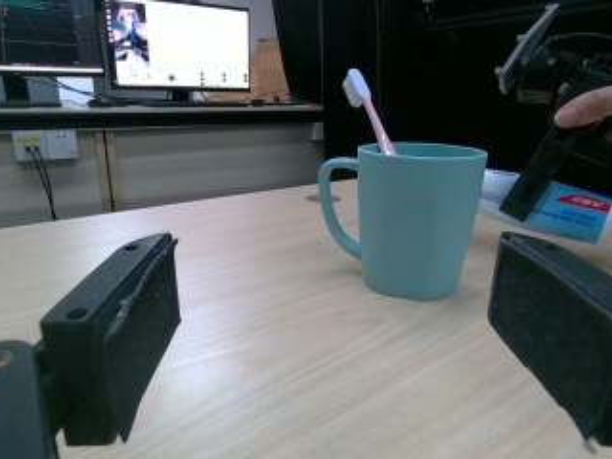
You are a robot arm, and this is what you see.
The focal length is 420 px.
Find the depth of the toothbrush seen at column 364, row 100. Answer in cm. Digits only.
33.1

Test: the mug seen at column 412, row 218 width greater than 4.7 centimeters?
Yep

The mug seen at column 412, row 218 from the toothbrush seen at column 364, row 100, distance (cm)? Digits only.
11.7

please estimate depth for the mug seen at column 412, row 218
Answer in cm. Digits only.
26.8

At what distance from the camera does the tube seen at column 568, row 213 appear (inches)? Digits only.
13.0

